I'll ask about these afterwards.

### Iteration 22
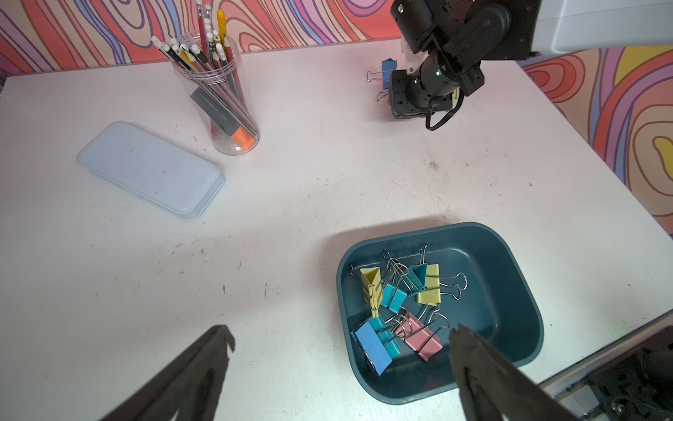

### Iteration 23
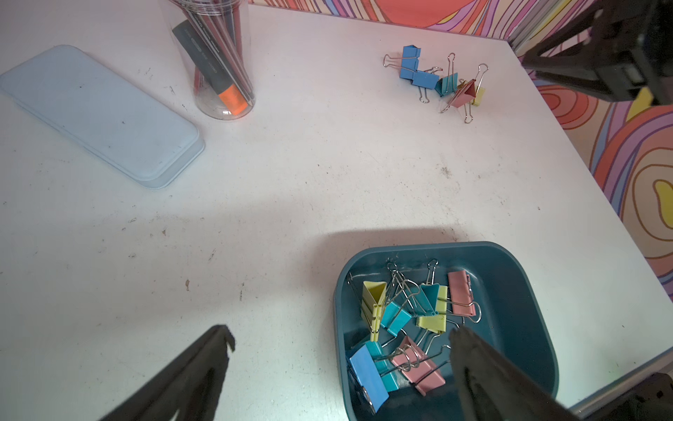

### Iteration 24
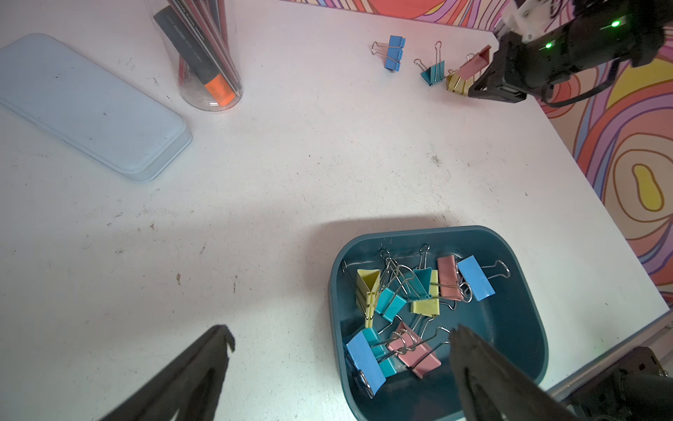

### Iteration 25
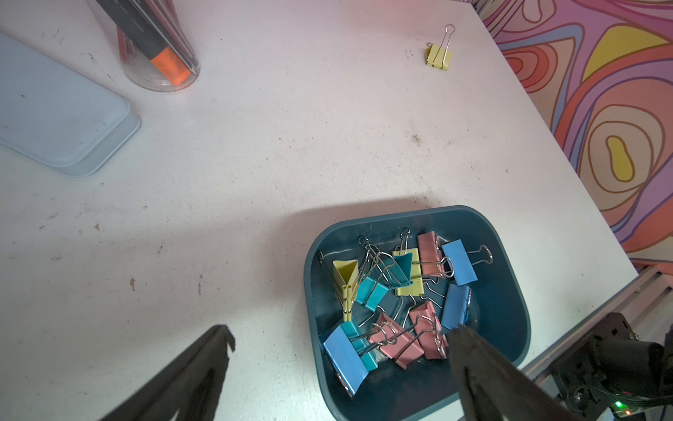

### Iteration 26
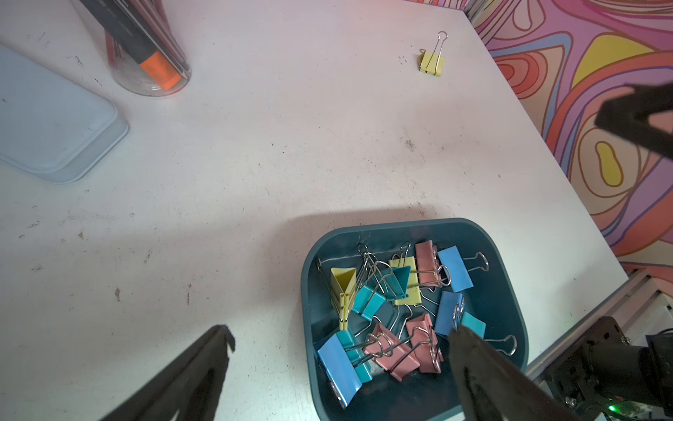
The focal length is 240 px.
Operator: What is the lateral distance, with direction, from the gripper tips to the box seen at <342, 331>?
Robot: Right 0.4 cm.
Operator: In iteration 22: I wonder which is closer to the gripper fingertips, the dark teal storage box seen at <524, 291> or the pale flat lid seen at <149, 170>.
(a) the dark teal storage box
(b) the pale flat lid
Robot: a
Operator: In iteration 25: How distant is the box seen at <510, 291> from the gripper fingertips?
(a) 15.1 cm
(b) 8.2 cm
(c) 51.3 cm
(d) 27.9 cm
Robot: d
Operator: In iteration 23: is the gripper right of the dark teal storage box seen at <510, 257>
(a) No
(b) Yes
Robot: a
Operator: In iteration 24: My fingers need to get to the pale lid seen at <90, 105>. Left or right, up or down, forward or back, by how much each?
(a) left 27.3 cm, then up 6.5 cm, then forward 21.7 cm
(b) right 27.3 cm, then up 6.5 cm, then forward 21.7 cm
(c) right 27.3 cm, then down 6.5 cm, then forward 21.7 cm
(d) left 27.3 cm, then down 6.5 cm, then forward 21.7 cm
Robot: a
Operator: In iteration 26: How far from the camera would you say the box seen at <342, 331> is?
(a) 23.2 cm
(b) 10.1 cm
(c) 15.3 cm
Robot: a
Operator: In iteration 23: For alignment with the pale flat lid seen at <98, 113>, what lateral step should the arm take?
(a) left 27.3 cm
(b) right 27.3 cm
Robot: a
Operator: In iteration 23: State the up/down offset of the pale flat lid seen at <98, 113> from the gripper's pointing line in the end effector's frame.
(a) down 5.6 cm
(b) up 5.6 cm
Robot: b
